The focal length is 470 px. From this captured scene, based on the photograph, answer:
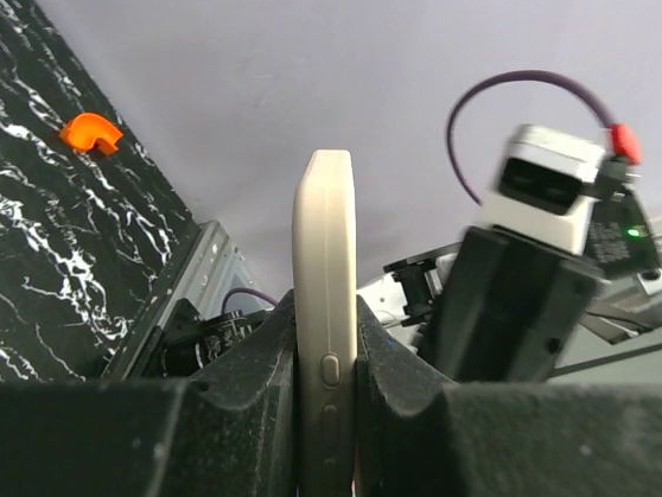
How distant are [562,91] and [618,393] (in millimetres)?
698

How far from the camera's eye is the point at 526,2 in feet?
1.822

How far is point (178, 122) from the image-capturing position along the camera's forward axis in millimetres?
685

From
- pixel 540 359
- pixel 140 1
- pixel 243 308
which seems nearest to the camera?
pixel 540 359

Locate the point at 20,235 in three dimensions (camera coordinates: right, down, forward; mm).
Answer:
(-303, -13, 450)

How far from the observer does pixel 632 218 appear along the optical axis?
0.296 meters

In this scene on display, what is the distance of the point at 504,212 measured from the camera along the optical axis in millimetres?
259

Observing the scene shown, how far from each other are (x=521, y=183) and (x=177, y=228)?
0.559m

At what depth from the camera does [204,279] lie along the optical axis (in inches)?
28.42

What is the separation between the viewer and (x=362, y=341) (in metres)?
0.101

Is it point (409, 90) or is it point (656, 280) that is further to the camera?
point (656, 280)

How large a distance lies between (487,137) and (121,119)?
0.527 meters

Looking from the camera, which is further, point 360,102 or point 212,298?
point 212,298

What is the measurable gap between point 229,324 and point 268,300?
1.176 feet

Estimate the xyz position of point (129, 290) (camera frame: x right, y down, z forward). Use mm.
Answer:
(-244, 50, 564)

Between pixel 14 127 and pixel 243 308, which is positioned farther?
pixel 243 308

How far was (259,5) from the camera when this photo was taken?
1.919 ft

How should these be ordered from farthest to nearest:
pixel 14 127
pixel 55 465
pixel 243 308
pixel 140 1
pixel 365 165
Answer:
pixel 243 308, pixel 365 165, pixel 140 1, pixel 14 127, pixel 55 465

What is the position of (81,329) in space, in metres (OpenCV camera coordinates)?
(-0.259, 0.084, 0.479)

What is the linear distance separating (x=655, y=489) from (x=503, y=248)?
0.767 feet

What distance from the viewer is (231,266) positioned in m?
0.806

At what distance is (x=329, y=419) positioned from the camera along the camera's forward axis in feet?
0.309

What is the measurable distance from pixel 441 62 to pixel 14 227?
52.9 cm
